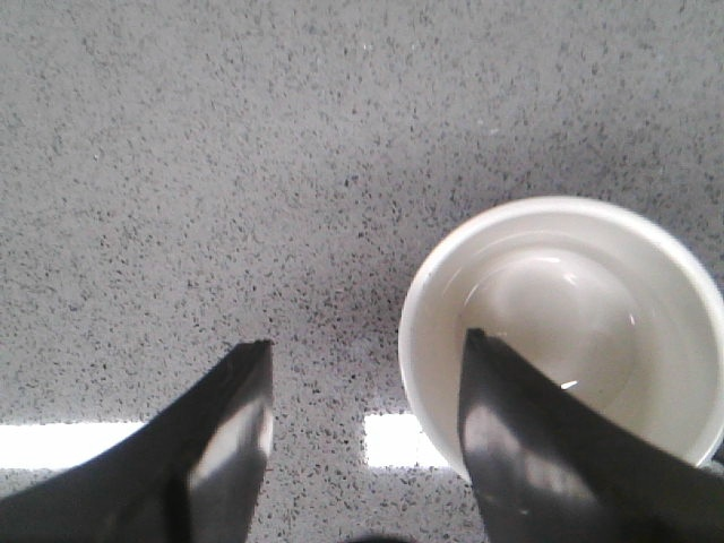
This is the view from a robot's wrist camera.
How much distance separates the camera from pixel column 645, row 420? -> Around 197 millimeters
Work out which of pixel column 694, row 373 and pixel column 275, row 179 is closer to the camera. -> Pixel column 694, row 373
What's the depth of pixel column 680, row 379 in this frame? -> Around 185 millimeters
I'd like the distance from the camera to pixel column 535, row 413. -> Around 85 millimeters
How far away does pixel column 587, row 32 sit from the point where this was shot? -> Around 264 millimeters
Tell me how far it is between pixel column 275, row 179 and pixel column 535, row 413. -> Around 232 millimeters
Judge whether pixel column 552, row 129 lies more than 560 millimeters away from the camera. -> No
